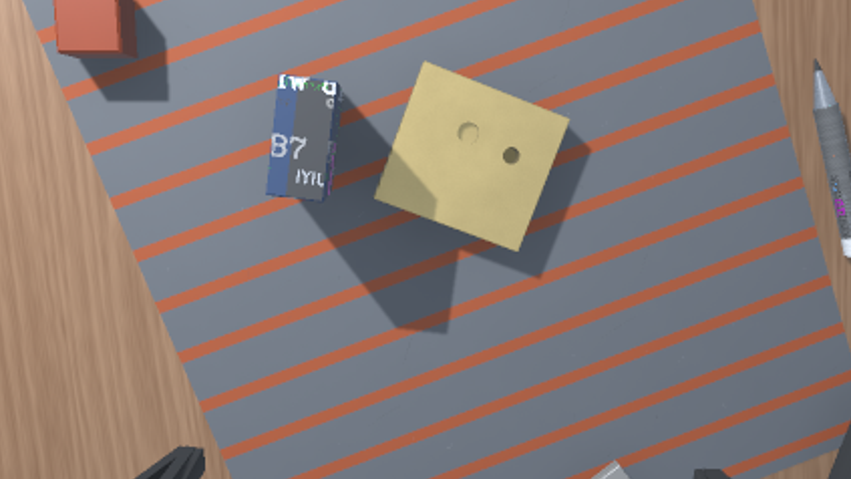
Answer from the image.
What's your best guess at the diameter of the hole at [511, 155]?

approx. 1 centimeter

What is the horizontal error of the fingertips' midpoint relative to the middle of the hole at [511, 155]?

approx. 9 centimeters

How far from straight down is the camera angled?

approx. 8 deg

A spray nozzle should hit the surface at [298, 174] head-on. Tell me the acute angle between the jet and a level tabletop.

approx. 90 deg

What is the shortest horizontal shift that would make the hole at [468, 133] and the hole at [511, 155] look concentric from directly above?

approx. 3 centimeters

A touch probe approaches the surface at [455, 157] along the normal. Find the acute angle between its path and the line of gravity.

approx. 0 deg

